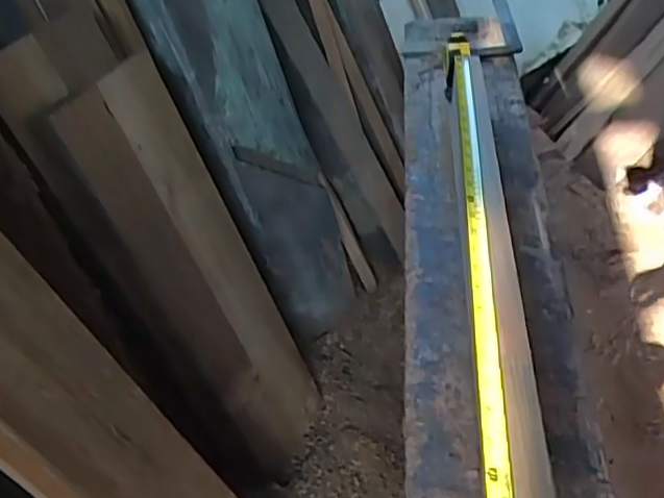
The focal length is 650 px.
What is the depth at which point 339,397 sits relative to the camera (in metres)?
1.22

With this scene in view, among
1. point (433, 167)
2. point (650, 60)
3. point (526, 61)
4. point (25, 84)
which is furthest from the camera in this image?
point (526, 61)

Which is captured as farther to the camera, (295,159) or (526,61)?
(526,61)

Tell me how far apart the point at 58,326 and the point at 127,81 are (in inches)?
13.26

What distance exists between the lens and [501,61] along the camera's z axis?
1.10 metres

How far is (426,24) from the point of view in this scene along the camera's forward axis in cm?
119.1

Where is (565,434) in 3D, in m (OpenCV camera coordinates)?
(0.217, 0.173, 0.604)

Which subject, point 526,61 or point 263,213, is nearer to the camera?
point 263,213

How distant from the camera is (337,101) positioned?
4.248ft

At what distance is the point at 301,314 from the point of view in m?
1.29

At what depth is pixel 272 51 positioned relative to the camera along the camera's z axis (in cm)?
106.4

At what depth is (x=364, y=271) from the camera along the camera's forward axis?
1413mm

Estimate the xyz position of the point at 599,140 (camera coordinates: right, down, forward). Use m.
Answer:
(0.711, -0.289, 1.725)

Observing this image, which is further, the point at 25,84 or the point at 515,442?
the point at 25,84

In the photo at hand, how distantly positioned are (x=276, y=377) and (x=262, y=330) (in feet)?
0.30

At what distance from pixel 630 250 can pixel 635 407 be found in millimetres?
454

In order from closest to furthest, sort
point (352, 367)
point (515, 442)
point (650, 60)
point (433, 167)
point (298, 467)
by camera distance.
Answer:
point (515, 442) → point (433, 167) → point (298, 467) → point (352, 367) → point (650, 60)

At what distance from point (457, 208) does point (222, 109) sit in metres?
0.42

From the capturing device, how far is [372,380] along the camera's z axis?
123.6 centimetres

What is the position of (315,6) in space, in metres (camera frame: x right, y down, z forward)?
(-0.031, -0.452, 1.213)

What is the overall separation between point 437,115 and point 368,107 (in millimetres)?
454

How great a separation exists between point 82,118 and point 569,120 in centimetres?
150.8

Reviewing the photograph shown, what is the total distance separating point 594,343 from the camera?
1419mm
